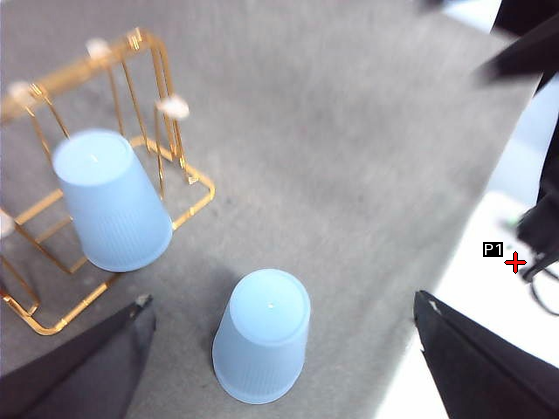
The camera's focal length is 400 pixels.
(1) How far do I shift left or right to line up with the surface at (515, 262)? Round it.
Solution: 27 centimeters to the right
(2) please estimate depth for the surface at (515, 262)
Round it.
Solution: about 47 centimeters
